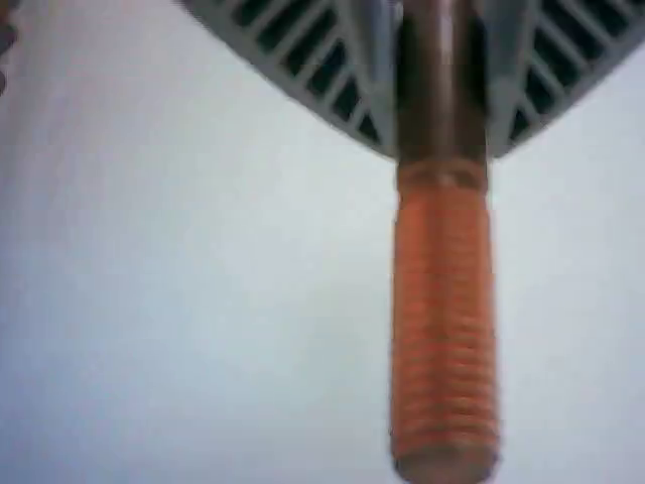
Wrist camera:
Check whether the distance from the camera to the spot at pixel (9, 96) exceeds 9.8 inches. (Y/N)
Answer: N
